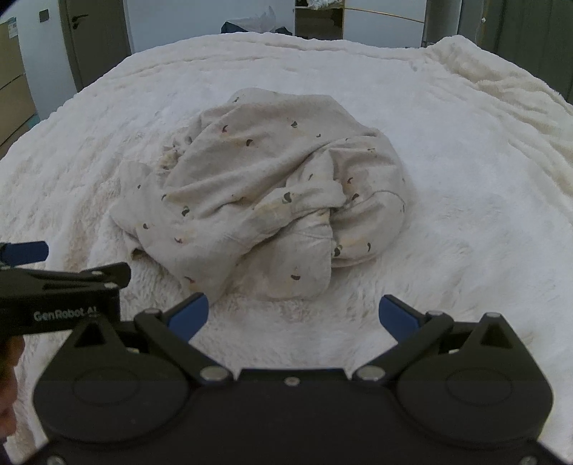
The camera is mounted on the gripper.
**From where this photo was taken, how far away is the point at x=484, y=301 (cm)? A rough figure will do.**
20 cm

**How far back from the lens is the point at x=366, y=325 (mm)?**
207 mm

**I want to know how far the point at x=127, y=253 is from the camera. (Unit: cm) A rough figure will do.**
23 cm

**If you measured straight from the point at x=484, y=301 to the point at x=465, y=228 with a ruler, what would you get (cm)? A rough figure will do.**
9 cm

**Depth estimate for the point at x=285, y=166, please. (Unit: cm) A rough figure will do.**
24 cm

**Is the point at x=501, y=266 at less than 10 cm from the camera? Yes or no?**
no

